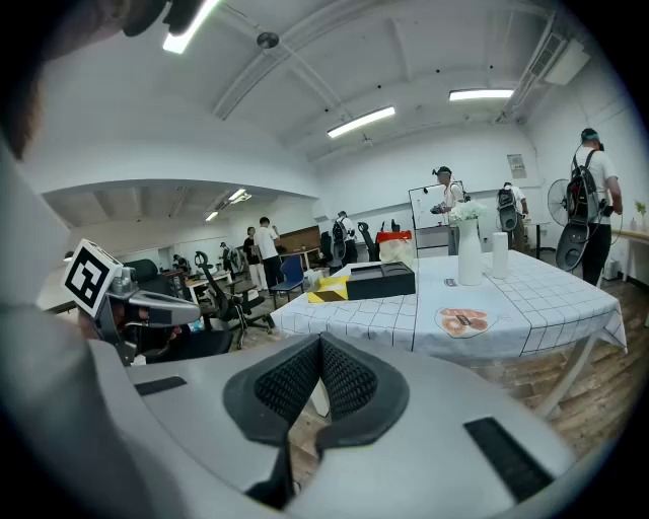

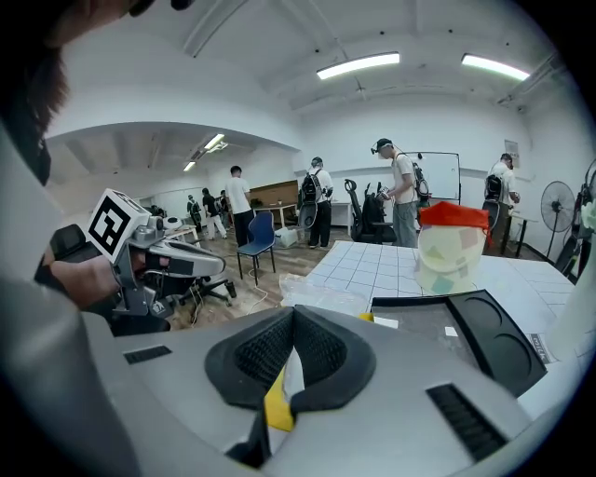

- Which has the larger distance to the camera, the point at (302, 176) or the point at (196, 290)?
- the point at (302, 176)
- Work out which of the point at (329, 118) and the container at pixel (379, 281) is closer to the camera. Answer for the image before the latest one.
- the container at pixel (379, 281)
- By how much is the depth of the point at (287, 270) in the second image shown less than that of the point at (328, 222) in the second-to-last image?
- 2.48 m
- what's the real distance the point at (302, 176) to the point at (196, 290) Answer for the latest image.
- around 3.59 m
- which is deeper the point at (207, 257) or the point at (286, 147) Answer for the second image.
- the point at (286, 147)
